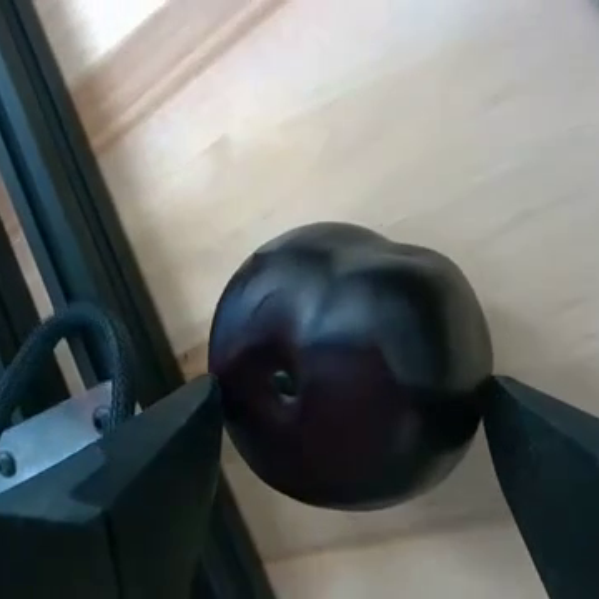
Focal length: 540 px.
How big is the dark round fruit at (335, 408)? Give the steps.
Real span ≈ 5.3 cm
Endpoints: (312, 504), (379, 234)
Span in the image = √((379 - 312)² + (504 - 234)²) = 278 px
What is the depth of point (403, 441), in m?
0.092
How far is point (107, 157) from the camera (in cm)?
16.2
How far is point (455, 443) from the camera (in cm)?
9.7
